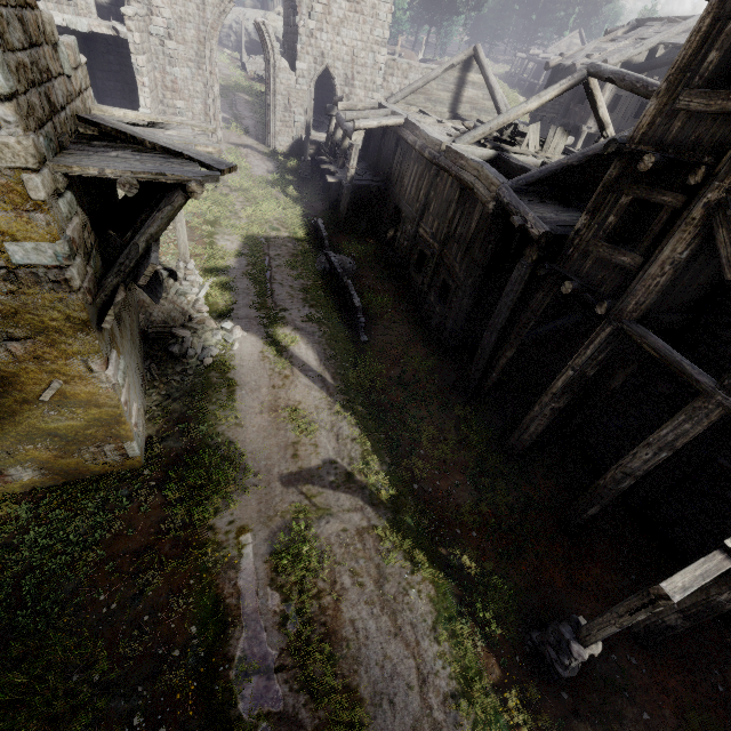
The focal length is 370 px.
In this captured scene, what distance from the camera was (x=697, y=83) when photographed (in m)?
6.63

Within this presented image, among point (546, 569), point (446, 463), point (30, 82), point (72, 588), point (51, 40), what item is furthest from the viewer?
point (446, 463)

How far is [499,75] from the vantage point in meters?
55.9

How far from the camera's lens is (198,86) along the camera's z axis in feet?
75.6

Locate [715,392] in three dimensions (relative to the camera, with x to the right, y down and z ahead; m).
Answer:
(6.12, 0.47, 6.39)

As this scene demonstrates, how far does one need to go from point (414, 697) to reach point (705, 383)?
25.0 feet

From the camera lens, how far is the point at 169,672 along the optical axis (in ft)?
20.8

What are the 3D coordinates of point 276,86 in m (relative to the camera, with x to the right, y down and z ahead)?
(-5.88, -18.55, 24.28)

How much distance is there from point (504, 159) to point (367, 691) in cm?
1650

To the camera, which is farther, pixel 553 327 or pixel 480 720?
pixel 553 327

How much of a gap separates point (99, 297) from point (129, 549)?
5093mm

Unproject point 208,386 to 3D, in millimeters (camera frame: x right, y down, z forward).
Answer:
(-4639, 624, 10797)

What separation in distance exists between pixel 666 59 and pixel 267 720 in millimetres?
33406

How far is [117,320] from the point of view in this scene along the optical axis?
800 centimetres

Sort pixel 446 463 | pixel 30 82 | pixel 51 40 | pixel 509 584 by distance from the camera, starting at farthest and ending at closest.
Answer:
pixel 446 463
pixel 509 584
pixel 51 40
pixel 30 82

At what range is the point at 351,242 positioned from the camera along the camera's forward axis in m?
19.2

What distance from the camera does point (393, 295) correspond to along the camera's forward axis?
1631cm

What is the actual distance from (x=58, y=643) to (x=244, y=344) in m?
8.19

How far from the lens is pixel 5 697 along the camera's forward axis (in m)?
5.45

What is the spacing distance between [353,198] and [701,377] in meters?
21.0

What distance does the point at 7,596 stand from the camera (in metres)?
6.72

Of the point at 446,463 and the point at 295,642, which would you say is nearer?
the point at 295,642
